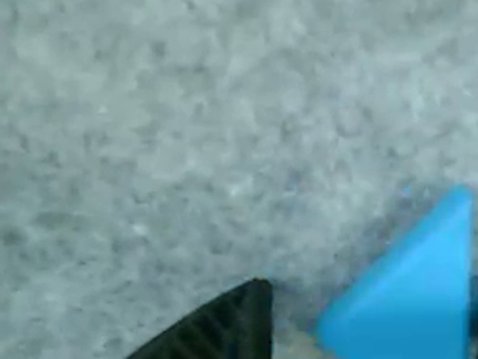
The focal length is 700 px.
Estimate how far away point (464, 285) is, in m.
0.109
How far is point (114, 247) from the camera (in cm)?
11.7
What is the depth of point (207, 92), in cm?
10.6
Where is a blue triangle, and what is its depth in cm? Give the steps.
Pixel: (398, 325)
Edges: (323, 315), (468, 317)
Size in the image = √((468 - 323)² + (317 - 315)²) = 145 px
Physical size ≈ 2.3 cm
Depth = focal length · physical size / size in the image = 700 · 2.3 / 145 = 11.1 cm
